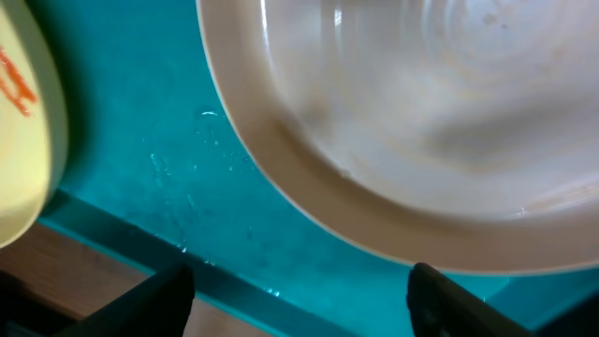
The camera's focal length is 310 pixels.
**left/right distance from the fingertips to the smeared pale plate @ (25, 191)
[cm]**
Left: 15.5 cm

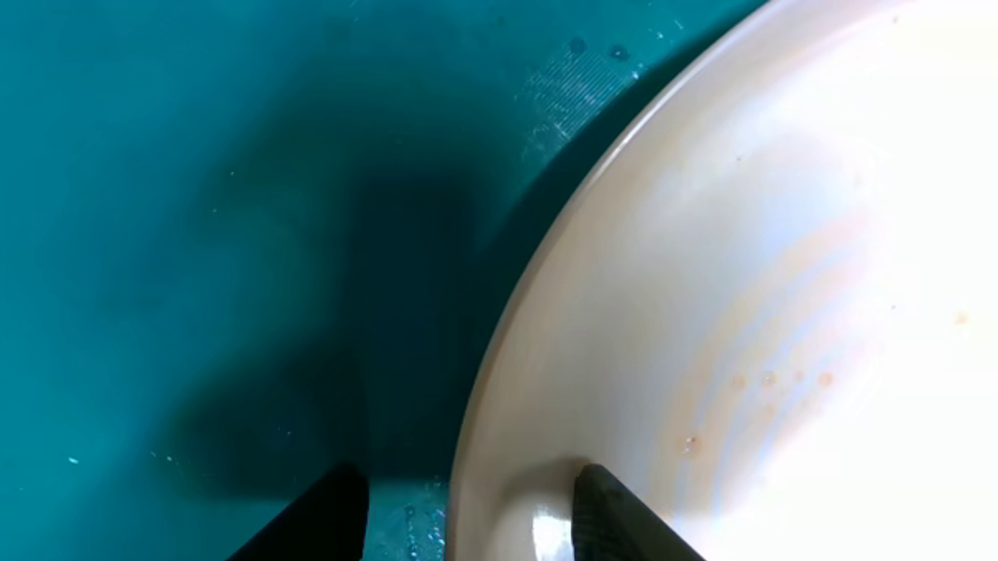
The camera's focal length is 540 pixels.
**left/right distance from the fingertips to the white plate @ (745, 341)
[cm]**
Right: 5.0 cm

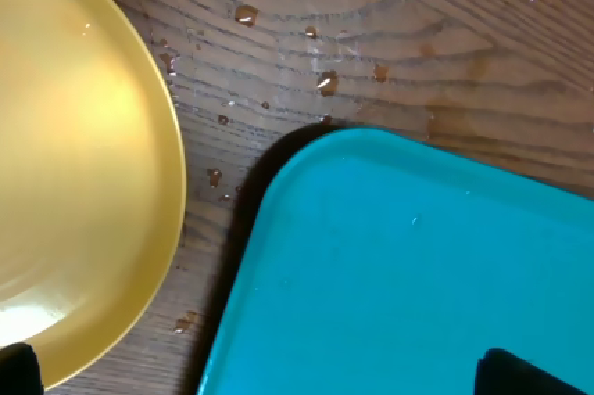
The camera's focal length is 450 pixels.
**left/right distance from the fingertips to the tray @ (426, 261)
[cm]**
Right: 9.5 cm

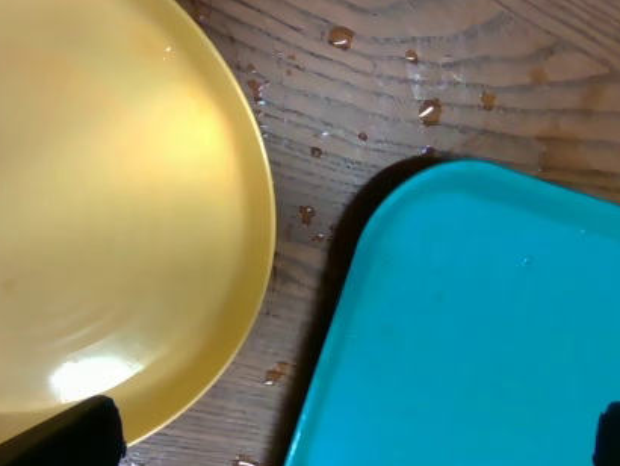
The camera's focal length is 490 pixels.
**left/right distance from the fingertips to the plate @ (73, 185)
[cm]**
Left: 10.1 cm

